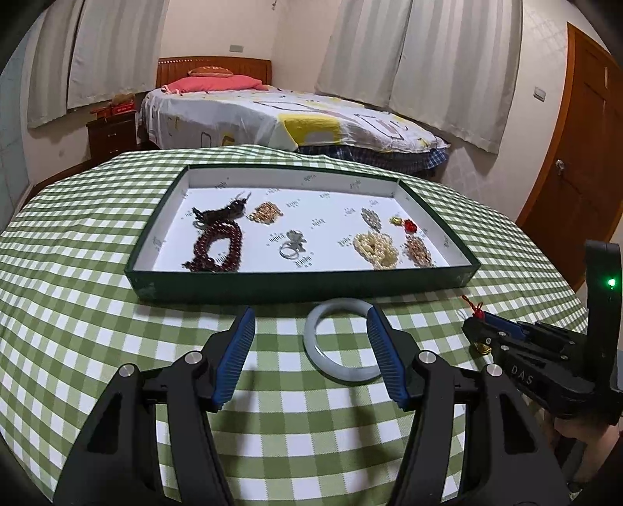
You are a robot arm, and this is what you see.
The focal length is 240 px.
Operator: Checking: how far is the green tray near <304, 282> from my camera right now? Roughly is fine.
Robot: About 17 centimeters from the camera.
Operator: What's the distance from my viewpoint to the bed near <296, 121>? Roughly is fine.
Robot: 55 centimeters or so.
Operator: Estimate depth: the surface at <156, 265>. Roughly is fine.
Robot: 18 centimeters from the camera.
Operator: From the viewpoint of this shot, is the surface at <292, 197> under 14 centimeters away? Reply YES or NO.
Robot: NO
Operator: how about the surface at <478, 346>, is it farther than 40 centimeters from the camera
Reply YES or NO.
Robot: NO
